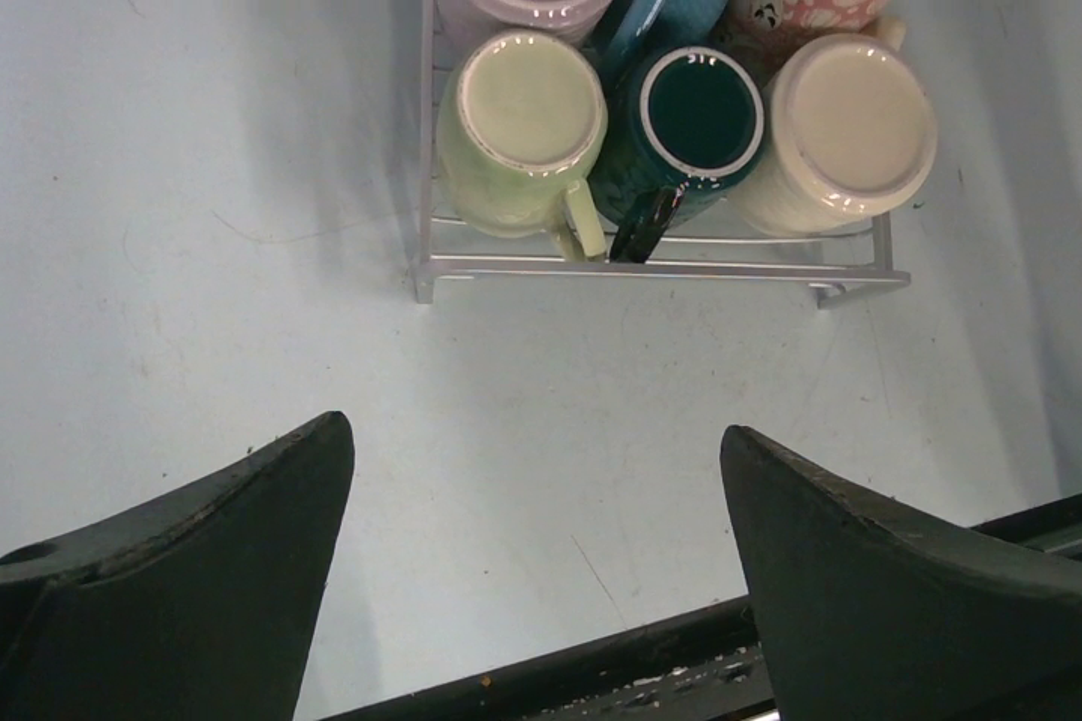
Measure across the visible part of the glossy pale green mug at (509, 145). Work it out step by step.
Physical size ≈ 8.5 cm
Endpoints: (437, 145), (601, 145)
Apparent size = 601 - 437 = 164 px
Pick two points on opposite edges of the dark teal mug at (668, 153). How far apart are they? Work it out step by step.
Physical size ≈ 7.8 cm
Endpoints: (616, 91), (711, 204)
Apparent size = sqrt((711 - 616)^2 + (204 - 91)^2) = 148 px
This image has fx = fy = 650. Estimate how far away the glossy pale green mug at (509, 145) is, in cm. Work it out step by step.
Distance = focal length * physical size / apparent size = 650 * 8.5 / 164 = 33.7 cm
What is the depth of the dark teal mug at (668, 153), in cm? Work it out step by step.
Distance = focal length * physical size / apparent size = 650 * 7.8 / 148 = 34.3 cm
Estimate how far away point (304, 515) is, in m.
0.122
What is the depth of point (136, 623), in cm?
7.1
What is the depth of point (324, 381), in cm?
41.6
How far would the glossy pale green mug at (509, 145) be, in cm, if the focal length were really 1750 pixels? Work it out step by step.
Distance = focal length * physical size / apparent size = 1750 * 8.5 / 164 = 90.7 cm
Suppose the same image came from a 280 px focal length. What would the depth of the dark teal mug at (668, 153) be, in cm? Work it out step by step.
Distance = focal length * physical size / apparent size = 280 * 7.8 / 148 = 14.8 cm
